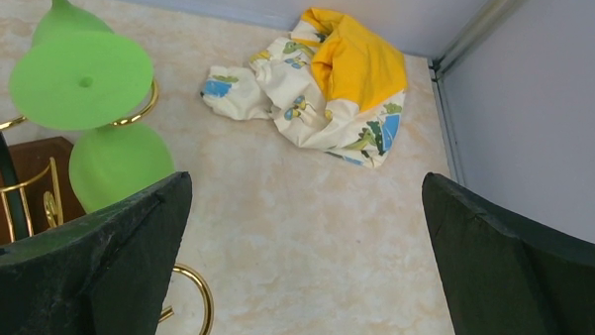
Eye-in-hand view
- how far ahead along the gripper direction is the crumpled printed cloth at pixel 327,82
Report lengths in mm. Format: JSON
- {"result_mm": 307}
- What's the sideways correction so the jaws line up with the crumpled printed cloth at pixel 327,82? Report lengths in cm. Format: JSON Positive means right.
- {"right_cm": 1.9}
